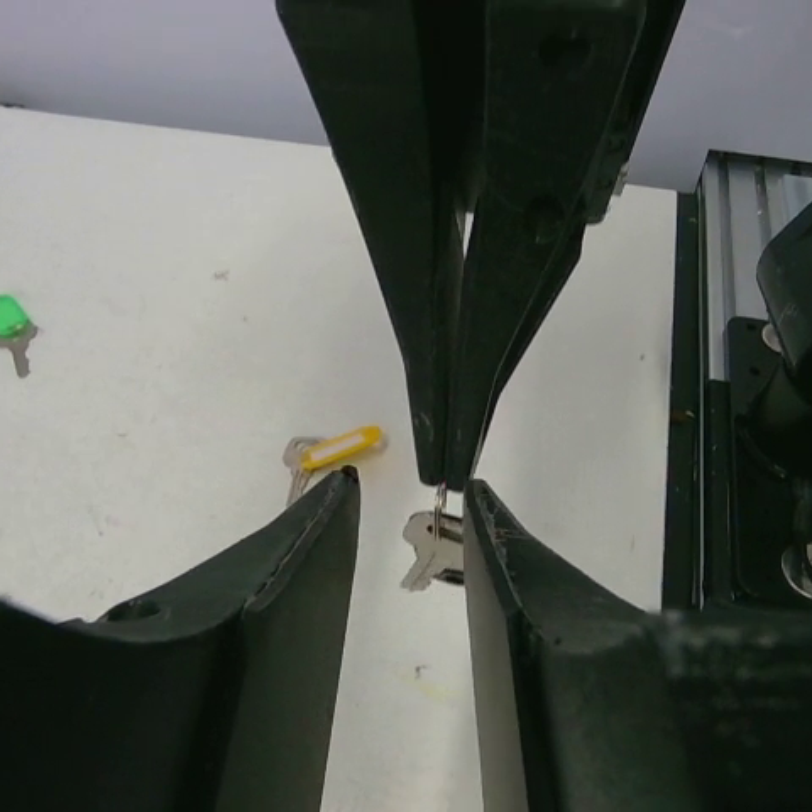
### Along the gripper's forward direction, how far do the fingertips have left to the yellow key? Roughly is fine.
141 millimetres

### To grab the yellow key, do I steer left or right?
left

